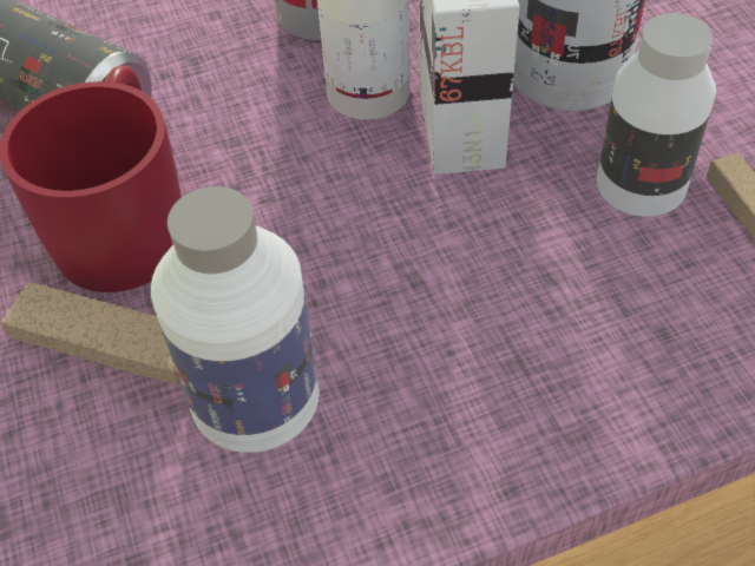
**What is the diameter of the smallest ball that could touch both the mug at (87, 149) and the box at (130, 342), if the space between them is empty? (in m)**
0.01 m

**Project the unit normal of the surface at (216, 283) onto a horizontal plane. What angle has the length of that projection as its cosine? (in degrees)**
33°

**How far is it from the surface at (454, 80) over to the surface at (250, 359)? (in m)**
0.18 m

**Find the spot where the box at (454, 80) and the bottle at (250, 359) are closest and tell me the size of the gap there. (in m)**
0.13 m

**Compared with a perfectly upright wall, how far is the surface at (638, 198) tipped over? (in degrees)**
1°

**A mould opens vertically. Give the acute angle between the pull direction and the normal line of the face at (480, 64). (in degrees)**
90°

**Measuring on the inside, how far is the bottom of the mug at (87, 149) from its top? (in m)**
0.07 m

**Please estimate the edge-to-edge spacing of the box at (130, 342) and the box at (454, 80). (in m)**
0.15 m

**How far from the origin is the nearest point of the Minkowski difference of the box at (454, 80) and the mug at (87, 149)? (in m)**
0.13 m

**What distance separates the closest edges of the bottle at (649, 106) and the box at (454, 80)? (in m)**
0.05 m

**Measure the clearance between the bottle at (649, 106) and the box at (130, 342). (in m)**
0.21 m

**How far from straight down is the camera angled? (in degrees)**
38°

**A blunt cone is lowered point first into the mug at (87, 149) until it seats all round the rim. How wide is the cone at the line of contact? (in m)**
0.07 m

